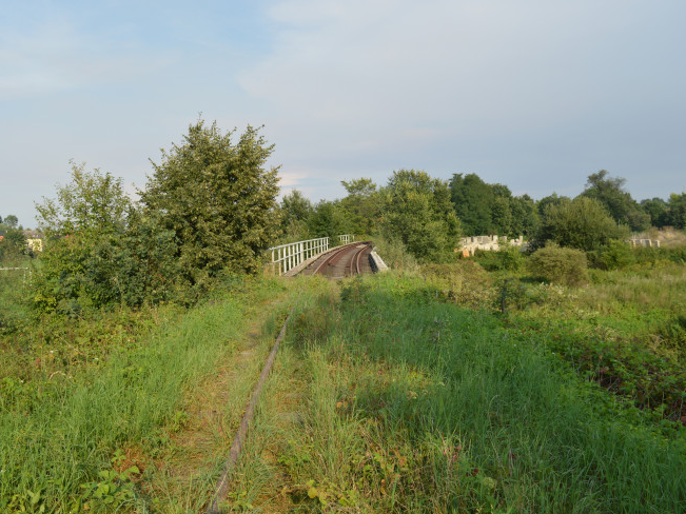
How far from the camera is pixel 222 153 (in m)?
12.8

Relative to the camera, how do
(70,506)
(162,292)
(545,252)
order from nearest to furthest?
(70,506), (162,292), (545,252)

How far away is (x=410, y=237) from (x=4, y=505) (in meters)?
33.8

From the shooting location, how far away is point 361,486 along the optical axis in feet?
9.57

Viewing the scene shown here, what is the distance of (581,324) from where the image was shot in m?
9.52

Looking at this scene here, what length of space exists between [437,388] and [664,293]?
2200 centimetres

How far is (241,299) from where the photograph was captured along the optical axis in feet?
34.6

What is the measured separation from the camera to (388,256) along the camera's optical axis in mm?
27332

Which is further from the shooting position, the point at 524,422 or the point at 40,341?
the point at 40,341

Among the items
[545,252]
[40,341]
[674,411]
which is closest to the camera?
[674,411]

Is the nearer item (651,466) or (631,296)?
(651,466)

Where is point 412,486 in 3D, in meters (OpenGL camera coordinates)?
(0.52, -1.72, -2.88)

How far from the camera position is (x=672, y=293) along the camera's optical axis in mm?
20186

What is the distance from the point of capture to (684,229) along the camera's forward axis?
68.0m

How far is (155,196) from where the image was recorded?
1281 centimetres

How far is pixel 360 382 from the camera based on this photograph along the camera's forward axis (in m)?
4.54

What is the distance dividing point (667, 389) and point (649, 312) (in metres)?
15.1

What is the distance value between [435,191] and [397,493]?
5540 centimetres

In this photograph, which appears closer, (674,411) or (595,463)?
(595,463)

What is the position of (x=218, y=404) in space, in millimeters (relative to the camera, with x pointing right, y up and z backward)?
(-1507, -1785, -4525)

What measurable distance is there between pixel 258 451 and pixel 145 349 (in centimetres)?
309

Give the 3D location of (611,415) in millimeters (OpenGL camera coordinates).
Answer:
(2947, -1746, -4332)

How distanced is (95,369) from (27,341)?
306 cm
